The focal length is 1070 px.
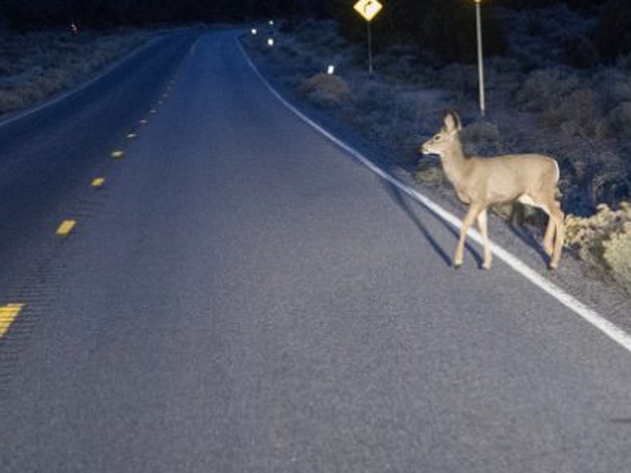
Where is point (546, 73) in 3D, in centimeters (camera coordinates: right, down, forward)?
(624, -439, 2905)

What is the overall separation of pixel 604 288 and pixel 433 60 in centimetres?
3847

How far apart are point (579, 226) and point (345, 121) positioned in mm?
16117

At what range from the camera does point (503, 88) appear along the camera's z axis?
3040 centimetres

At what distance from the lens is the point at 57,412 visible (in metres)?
5.97

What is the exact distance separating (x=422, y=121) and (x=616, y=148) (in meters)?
6.36

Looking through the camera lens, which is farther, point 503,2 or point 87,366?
point 503,2

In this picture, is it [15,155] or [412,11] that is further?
[412,11]

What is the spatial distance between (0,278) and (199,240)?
2.22 m

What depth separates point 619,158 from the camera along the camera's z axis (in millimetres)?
16744

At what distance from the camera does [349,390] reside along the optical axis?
20.2 ft

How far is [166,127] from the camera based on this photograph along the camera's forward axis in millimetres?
25776

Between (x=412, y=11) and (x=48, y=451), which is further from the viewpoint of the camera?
(x=412, y=11)

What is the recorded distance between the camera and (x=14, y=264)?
10.4 metres

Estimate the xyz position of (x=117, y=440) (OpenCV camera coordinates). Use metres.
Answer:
(-1.01, 1.04, 5.48)

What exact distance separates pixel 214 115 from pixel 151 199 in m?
14.5

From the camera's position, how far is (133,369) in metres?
6.73

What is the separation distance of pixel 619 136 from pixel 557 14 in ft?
171

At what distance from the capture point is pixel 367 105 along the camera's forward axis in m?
28.8

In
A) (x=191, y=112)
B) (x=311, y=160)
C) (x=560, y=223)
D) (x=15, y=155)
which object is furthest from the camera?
(x=191, y=112)

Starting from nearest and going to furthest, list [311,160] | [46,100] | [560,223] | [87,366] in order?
[87,366] < [560,223] < [311,160] < [46,100]

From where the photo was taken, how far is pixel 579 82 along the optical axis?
91.7 feet

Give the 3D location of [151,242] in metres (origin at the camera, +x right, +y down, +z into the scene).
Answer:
(-1.72, 0.06, 11.24)
